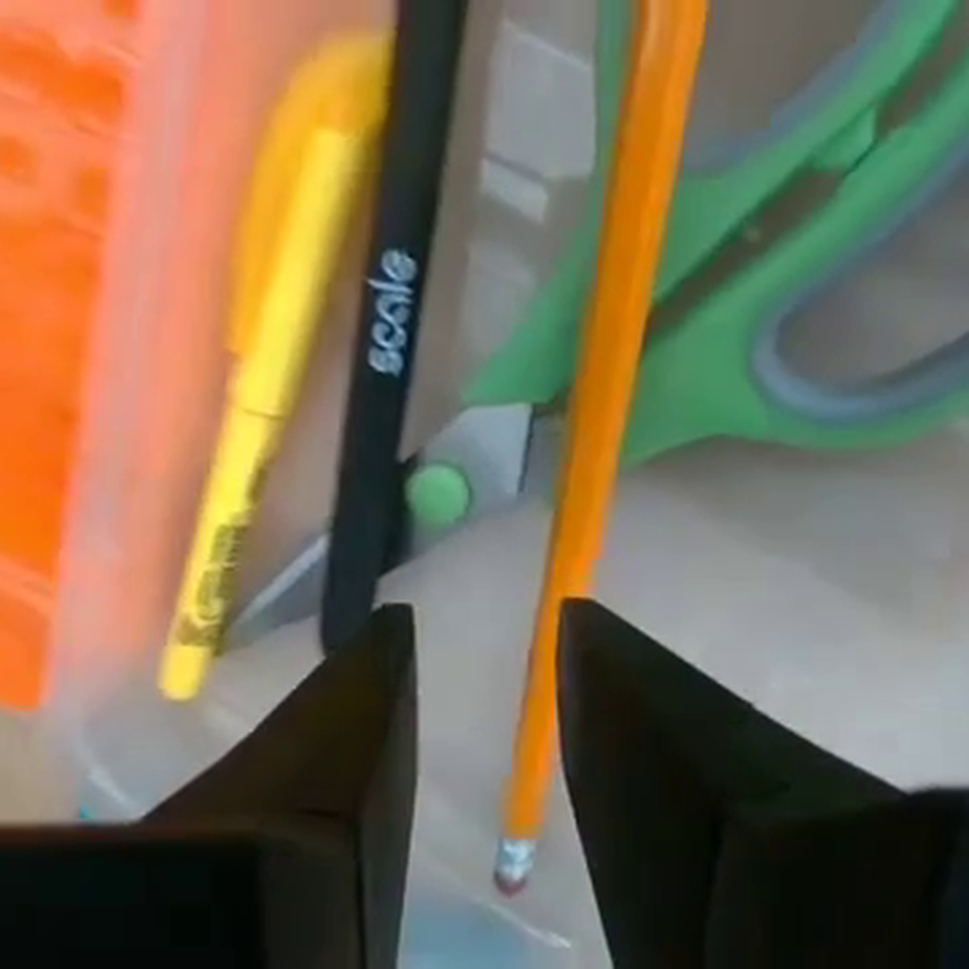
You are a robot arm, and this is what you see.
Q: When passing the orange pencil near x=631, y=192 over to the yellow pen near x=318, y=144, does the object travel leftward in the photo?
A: Yes
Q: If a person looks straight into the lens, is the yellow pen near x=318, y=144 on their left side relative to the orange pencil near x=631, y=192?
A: No
